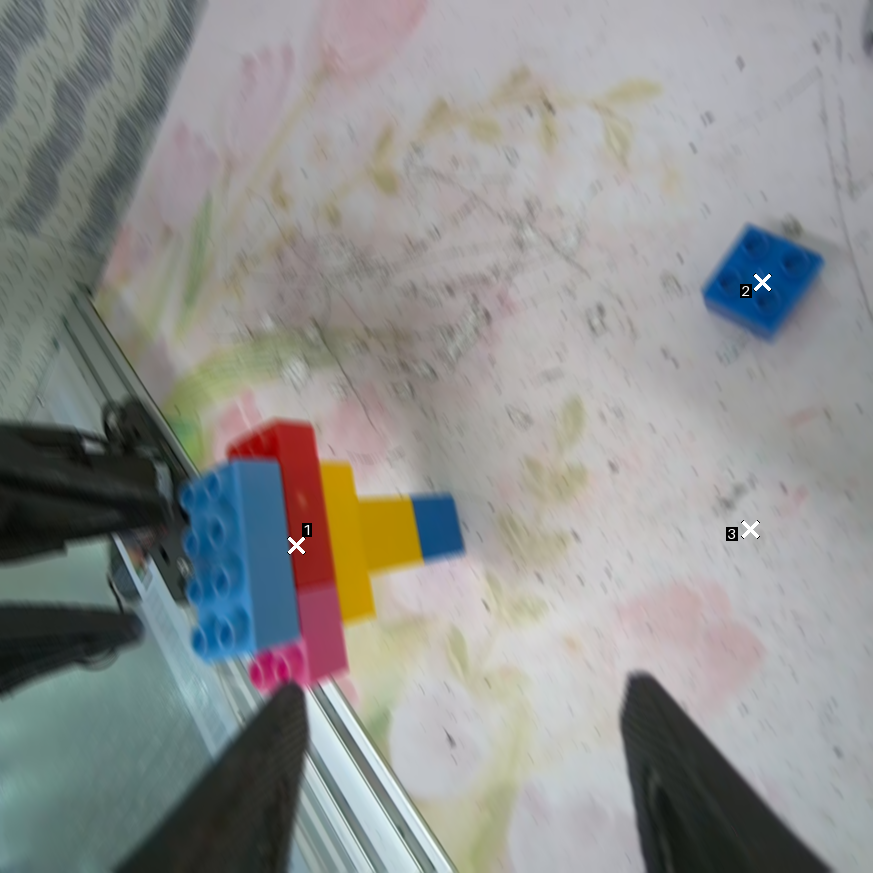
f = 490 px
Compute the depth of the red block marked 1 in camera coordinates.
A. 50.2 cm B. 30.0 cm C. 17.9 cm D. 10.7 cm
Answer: C.
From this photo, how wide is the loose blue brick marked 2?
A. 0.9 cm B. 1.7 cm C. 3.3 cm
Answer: C.
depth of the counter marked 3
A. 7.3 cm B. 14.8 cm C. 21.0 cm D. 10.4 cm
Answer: C.
